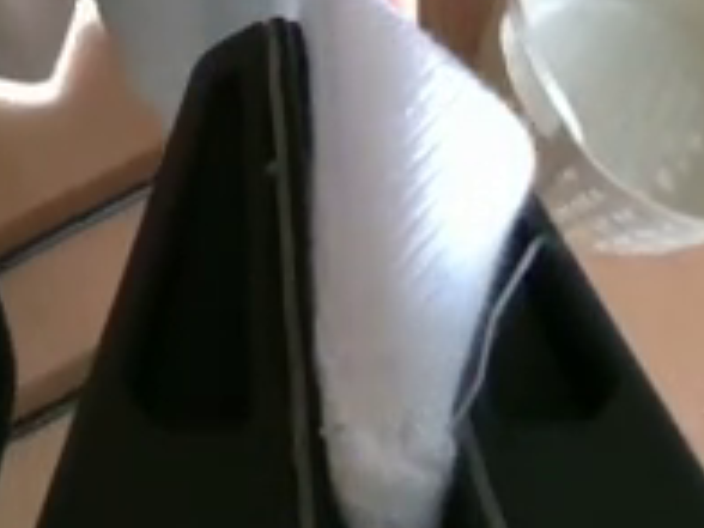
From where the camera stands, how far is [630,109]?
1353 mm

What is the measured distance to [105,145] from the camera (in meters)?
1.30

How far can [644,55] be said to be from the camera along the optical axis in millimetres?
1352

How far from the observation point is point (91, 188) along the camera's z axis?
129.0cm
